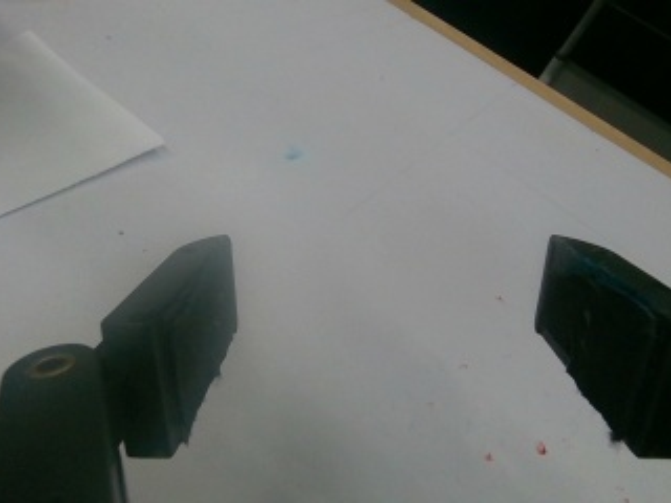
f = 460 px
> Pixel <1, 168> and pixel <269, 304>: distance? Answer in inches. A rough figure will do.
5 inches
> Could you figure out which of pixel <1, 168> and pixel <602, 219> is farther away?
Pixel <602, 219>
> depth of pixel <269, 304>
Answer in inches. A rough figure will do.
7 inches
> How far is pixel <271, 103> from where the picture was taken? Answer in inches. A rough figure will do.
11 inches
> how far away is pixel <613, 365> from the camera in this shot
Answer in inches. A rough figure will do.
3 inches
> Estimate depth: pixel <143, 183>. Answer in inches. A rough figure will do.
8 inches
